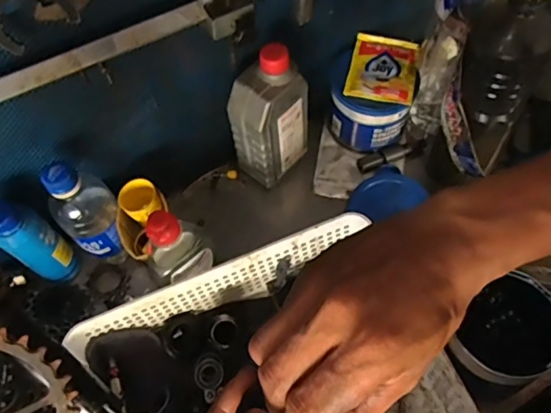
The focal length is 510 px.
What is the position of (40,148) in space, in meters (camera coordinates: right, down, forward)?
(-0.232, -0.058, 0.509)

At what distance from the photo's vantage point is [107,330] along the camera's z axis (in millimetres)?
523

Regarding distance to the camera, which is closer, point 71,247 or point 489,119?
point 489,119

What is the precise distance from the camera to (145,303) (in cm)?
52.1

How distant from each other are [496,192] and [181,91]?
0.361m

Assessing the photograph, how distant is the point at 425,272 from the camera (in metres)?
0.264

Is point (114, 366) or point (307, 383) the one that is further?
point (114, 366)

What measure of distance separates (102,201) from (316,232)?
0.225m

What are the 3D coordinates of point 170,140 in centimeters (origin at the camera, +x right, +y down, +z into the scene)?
(-12.1, -7.6, 59.3)

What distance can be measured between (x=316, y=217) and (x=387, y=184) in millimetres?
108

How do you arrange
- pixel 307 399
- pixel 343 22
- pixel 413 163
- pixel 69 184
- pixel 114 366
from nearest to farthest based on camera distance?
pixel 307 399 → pixel 69 184 → pixel 114 366 → pixel 343 22 → pixel 413 163

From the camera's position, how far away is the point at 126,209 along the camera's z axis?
54.7 centimetres

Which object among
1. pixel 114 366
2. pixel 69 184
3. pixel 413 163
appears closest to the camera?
pixel 69 184

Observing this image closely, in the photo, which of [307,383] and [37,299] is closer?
[307,383]

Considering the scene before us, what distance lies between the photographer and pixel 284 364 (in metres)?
0.254

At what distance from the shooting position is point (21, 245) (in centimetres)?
51.7

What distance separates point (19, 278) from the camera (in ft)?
1.973

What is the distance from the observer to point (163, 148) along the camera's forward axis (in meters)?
0.592

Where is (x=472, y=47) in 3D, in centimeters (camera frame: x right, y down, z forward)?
(18.2, -14.7, 47.3)

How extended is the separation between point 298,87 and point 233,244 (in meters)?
0.222

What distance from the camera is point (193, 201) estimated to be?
0.650 m

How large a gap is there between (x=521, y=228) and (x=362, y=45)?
15.91 inches

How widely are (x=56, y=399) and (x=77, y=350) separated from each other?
210 mm
